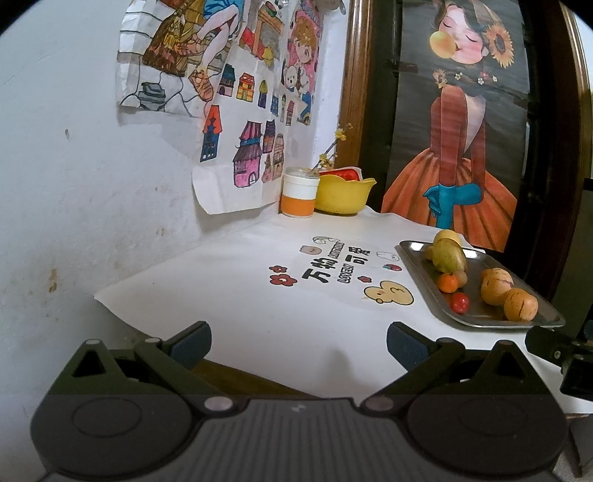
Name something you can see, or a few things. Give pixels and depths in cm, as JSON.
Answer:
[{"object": "cherry tomato", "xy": [460, 303], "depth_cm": 26.8}, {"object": "green-brown mango", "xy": [449, 256], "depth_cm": 37.1}, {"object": "yellow bowl", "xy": [343, 195], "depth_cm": 65.5}, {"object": "white-and-orange cup", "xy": [299, 195], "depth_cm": 60.1}, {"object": "metal tray", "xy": [418, 267], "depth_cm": 37.3}]

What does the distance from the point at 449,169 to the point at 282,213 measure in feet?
2.404

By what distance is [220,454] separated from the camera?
0.128 feet

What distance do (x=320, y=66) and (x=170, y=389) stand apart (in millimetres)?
902

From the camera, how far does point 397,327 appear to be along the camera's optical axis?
5.15 inches

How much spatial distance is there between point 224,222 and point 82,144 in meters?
0.267

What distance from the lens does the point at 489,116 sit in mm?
802

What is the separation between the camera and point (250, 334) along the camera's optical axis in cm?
20.7

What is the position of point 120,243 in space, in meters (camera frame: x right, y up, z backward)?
(-0.179, 0.014, -0.234)

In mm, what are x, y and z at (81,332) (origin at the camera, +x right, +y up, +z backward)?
(-206, -71, -193)

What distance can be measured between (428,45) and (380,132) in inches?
18.33

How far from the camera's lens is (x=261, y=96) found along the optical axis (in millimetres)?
404

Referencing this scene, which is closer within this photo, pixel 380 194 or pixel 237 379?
pixel 237 379

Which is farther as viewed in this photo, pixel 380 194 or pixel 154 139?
pixel 380 194

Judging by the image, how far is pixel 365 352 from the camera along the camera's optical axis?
0.202 meters

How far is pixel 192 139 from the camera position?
0.992 ft

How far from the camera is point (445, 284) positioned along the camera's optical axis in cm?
32.0

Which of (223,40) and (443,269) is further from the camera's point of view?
(443,269)
